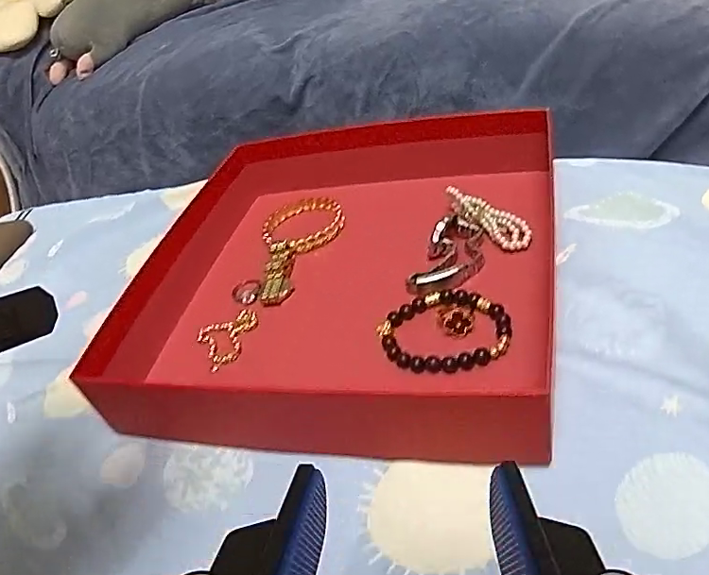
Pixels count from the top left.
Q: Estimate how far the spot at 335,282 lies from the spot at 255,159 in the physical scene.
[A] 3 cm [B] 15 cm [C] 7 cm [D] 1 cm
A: [B]
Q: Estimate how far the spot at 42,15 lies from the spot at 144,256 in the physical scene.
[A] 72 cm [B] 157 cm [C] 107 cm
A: [C]
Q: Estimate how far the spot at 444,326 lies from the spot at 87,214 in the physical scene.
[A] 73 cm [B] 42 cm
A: [B]
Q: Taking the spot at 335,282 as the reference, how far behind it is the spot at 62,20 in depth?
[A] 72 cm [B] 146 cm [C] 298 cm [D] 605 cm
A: [A]
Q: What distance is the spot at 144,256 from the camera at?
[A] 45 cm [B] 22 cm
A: [A]
